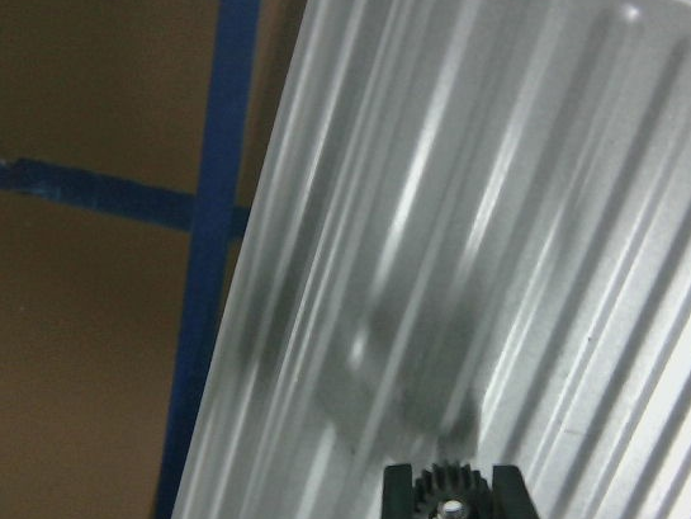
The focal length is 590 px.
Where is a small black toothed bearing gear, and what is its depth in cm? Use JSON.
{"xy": [452, 494], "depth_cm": 14.3}
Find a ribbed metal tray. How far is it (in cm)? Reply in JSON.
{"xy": [528, 246], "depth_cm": 15.4}
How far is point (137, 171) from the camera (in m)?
0.15
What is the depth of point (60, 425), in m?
0.17
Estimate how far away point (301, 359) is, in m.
0.16
